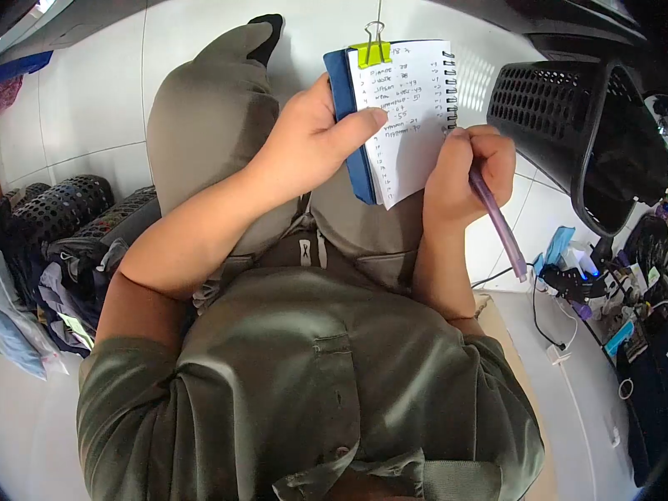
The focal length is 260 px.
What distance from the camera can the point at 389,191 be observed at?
0.683ft

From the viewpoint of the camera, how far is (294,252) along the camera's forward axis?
0.291 m

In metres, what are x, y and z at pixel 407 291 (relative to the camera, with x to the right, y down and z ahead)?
(0.097, 0.054, 0.328)

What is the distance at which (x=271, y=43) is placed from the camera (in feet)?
1.297

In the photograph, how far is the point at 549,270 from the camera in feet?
2.670

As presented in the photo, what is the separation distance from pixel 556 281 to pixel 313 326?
1.167 meters

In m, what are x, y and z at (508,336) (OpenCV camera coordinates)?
(0.644, 0.305, 0.743)

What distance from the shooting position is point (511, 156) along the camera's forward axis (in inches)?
5.53

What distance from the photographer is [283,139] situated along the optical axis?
16.0 cm

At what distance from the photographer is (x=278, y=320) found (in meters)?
0.183

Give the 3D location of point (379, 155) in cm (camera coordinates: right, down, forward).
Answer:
(3.5, -7.4, 18.7)

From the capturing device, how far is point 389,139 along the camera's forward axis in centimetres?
18.2

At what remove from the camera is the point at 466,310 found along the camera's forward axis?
290 mm
